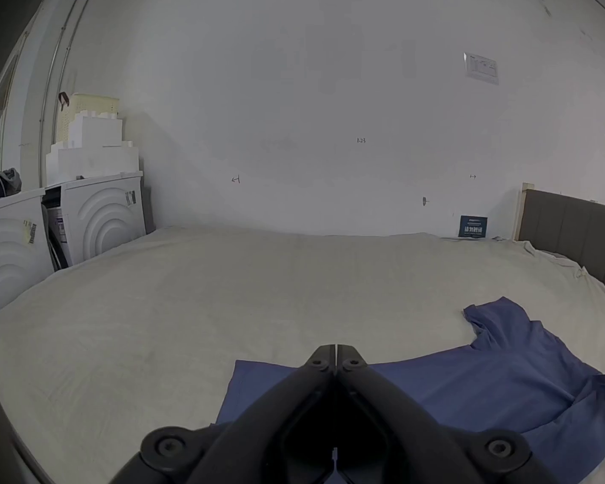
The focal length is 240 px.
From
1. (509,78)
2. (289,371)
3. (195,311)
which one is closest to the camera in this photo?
(289,371)

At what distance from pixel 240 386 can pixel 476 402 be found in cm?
35.1

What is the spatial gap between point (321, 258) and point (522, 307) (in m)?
0.639

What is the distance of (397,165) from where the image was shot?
1.076 metres

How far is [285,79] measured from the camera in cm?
103.7

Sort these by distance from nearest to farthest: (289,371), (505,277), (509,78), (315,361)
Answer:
(315,361) → (289,371) → (505,277) → (509,78)

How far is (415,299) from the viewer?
0.532 metres

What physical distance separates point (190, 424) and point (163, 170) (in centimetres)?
142.2

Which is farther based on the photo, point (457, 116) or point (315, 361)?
point (457, 116)

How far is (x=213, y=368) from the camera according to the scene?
0.348m

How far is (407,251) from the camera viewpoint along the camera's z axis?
87.4 cm

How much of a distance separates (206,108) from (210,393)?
4.358 ft

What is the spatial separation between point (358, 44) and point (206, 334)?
52.76 inches

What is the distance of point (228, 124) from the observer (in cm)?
115.2

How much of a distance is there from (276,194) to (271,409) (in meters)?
1.194

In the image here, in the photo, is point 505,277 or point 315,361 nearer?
point 315,361

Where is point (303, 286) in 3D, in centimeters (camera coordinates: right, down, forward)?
(0.3, 11.5, 62.1)

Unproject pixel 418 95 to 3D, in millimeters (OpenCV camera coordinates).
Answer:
(546, -731, 953)

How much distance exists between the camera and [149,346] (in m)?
0.375

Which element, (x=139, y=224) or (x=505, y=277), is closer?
(x=505, y=277)

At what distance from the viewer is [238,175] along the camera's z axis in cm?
122.0

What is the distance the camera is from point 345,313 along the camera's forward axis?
1.628 ft

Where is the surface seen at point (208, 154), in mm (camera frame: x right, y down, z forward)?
(-526, -475, 1216)
